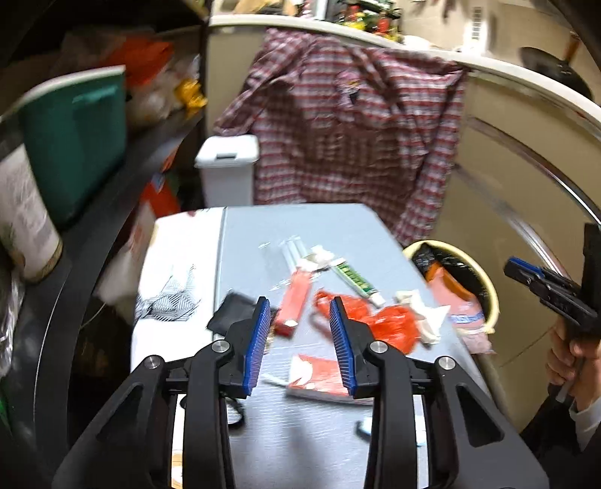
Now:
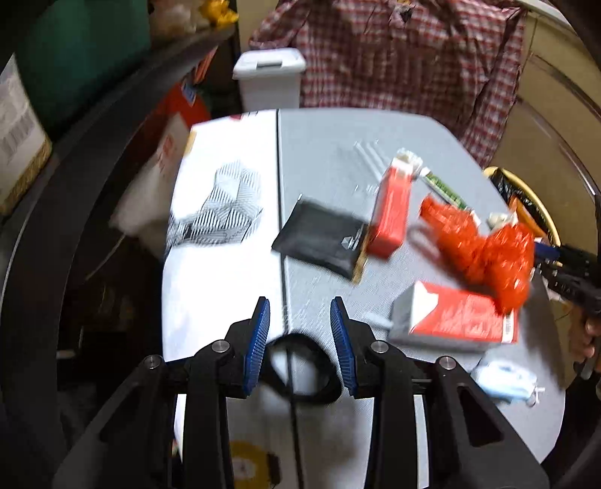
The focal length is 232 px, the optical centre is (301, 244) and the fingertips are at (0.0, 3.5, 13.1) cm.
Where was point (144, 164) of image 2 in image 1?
[119, 250]
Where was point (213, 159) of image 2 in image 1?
[170, 252]
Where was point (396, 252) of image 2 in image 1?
[297, 332]
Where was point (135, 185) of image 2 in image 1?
[112, 266]
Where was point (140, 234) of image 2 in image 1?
[116, 304]
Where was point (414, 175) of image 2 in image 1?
[323, 268]
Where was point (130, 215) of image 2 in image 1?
[108, 289]
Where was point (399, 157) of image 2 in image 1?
[307, 257]
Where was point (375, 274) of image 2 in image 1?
[280, 347]
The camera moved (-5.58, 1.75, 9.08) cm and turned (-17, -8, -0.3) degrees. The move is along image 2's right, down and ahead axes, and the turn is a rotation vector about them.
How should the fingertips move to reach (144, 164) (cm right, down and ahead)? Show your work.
In image 1: (119, 250)
Lens distortion: too large to triangulate
Estimated depth ≈ 23.4 cm
Right of the camera ≈ -20.1 cm
Down from the camera ≈ -10.3 cm
From the fingertips = (right, down, depth) - fingertips = (-20.1, -10.3, 23.4) - (0.0, 3.5, 13.1) = (-20.1, -13.8, 10.3) cm
Between the fingers? no
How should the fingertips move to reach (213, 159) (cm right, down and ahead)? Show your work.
In image 1: (170, 252)
Lens distortion: too large to triangulate
Estimated depth ≈ 27.0 cm
Right of the camera ≈ -11.4 cm
Down from the camera ≈ -11.1 cm
From the fingertips = (right, down, depth) - fingertips = (-11.4, -11.1, 27.0) - (0.0, 3.5, 13.1) = (-11.4, -14.6, 13.9) cm
Between the fingers? no
